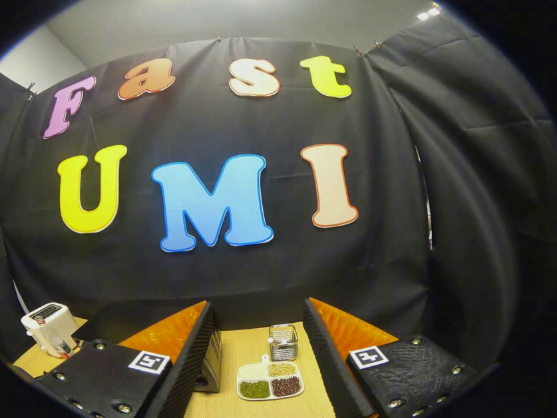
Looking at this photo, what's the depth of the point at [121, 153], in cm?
51.8
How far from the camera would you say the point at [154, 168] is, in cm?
54.6
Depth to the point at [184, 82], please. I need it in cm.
57.8
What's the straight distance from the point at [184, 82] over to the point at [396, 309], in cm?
128.6
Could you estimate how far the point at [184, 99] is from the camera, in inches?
22.7
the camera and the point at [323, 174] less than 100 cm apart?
Yes.
